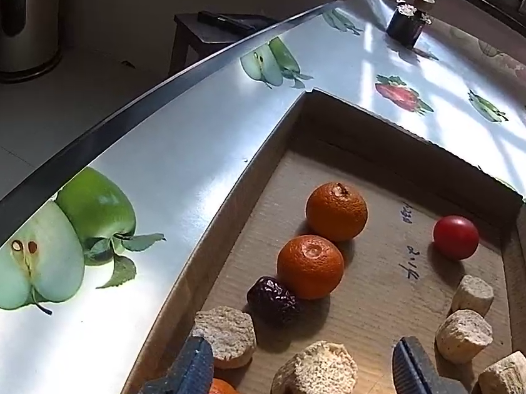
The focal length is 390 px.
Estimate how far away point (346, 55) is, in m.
0.446
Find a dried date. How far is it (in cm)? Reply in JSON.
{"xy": [273, 301], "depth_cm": 17.3}
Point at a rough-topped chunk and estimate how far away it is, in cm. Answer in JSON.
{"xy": [315, 379], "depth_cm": 14.8}
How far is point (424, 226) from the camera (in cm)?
26.8
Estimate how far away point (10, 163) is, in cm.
103.3
